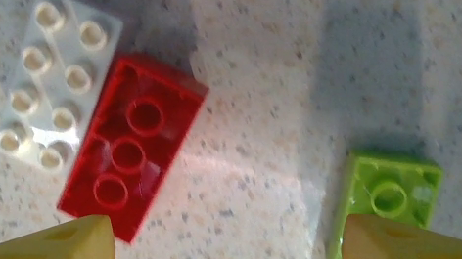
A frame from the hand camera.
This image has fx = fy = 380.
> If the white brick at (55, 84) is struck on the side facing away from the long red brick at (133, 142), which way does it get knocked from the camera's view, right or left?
right
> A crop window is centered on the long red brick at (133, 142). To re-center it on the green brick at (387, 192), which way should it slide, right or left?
right
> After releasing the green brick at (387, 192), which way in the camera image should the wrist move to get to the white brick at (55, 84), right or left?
left
